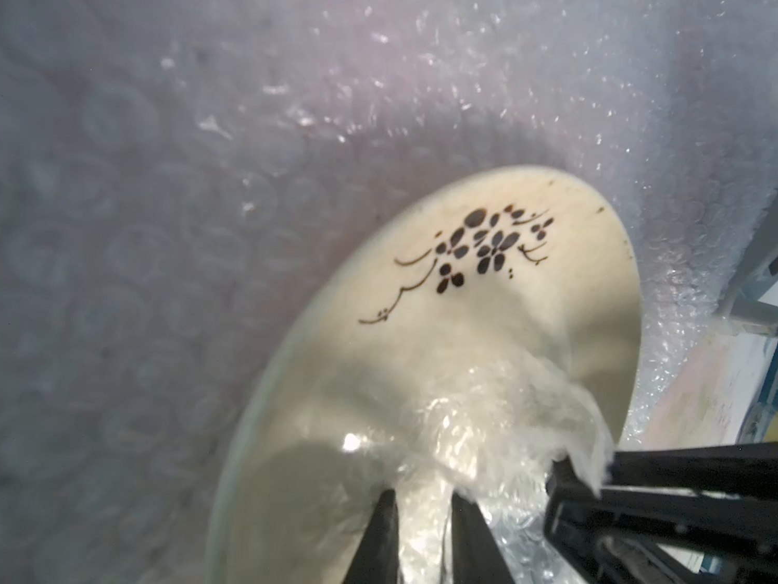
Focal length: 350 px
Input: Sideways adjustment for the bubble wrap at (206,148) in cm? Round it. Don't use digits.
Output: left: four centimetres
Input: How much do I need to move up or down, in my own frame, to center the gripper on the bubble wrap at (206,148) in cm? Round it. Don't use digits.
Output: up: eight centimetres
